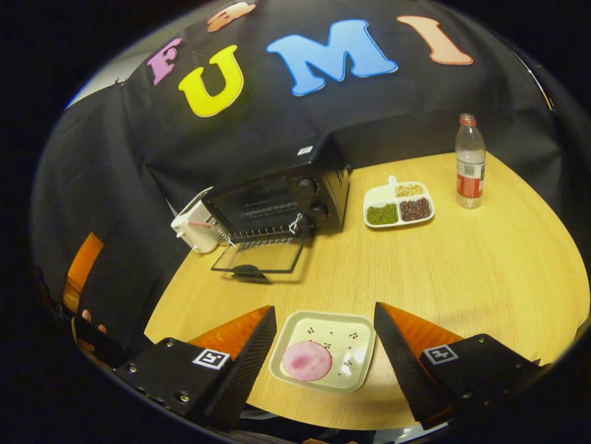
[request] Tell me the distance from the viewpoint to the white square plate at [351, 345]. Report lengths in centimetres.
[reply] approximately 22.1 cm
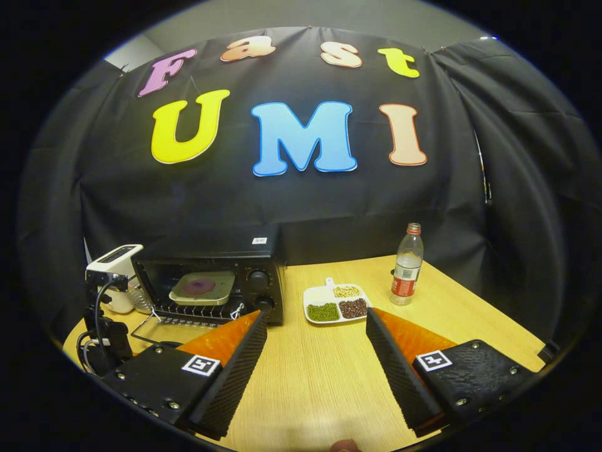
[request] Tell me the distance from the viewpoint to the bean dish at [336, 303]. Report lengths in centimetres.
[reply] approximately 43.3 cm
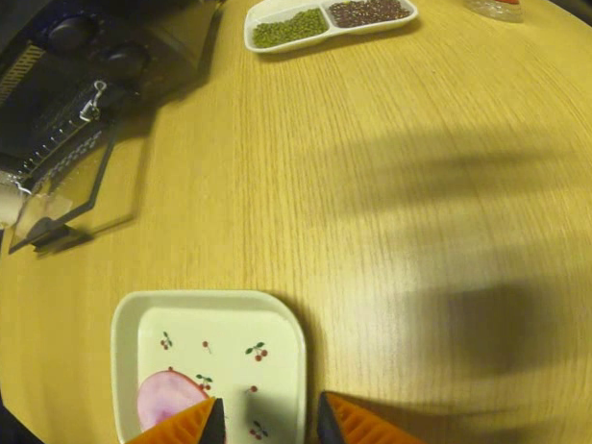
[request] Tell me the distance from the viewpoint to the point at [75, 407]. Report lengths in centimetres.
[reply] approximately 20.2 cm
